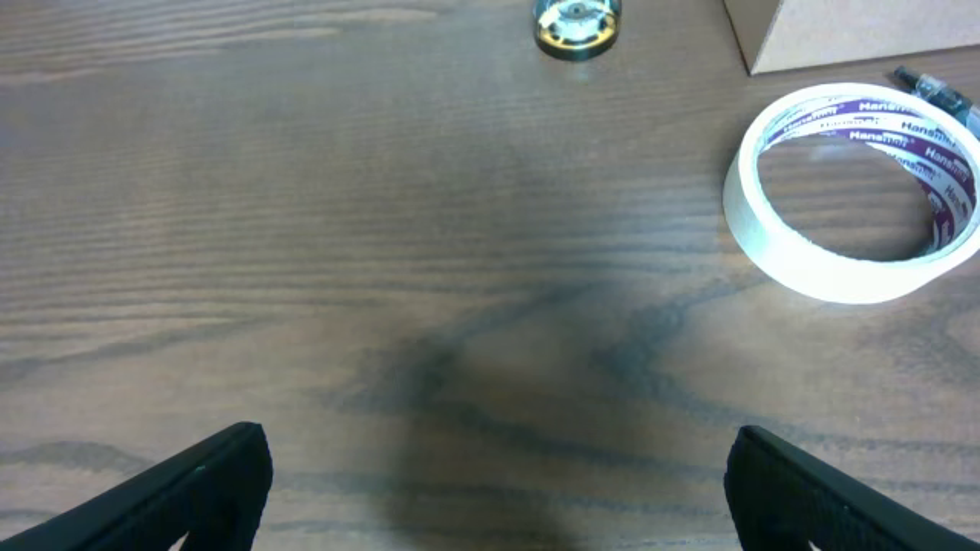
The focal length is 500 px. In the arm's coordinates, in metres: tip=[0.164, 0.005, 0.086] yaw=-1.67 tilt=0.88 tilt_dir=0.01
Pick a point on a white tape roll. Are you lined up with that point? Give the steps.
White tape roll: pixel (868, 114)
Where the gripper would land if lowered straight down: (525, 474)
Error right in the image: about 0.150 m
Error up in the image: about 0.140 m
Image right, in the arm's axes = (cos(yaw), sin(yaw)) = (cos(-1.67), sin(-1.67)) = (-0.099, -0.995)
Image up, in the arm's axes = (-sin(yaw), cos(yaw)) = (0.995, -0.099)
Move = error right * image right + error up * image up = 0.150 * (-0.099, -0.995) + 0.140 * (0.995, -0.099) = (0.124, -0.163) m
New position = tip + move = (0.164, 0.005) + (0.124, -0.163) = (0.288, -0.158) m
Length of the move = sqrt(0.124^2 + (-0.163)^2) = 0.205 m
Lined up (within 0.02 m)? 0.205 >= 0.02, so no
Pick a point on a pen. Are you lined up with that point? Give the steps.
Pen: pixel (927, 83)
Where the gripper would land if lowered straight down: (525, 474)
Error right in the image: about 0.185 m
Error up in the image: about 0.162 m
Image right, in the arm's axes = (cos(yaw), sin(yaw)) = (cos(-1.67), sin(-1.67)) = (-0.099, -0.995)
Image up, in the arm's axes = (-sin(yaw), cos(yaw)) = (0.995, -0.099)
Move = error right * image right + error up * image up = 0.185 * (-0.099, -0.995) + 0.162 * (0.995, -0.099) = (0.143, -0.200) m
New position = tip + move = (0.164, 0.005) + (0.143, -0.200) = (0.307, -0.195) m
Length of the move = sqrt(0.143^2 + (-0.200)^2) = 0.246 m
Lined up (within 0.02 m)? 0.246 >= 0.02, so no
